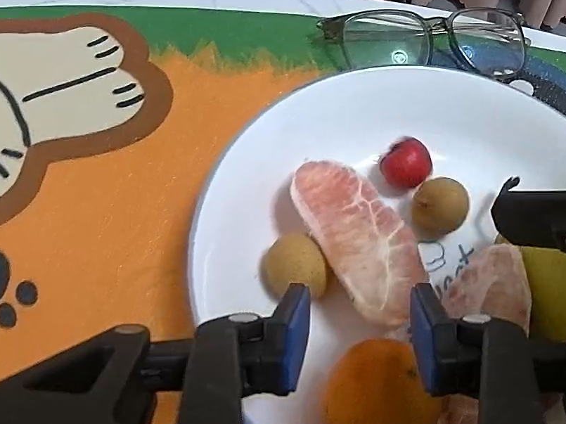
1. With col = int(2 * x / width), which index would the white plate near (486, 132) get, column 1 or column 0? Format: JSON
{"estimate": "column 1"}
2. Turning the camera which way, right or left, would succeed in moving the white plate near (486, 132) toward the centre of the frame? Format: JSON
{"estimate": "right"}
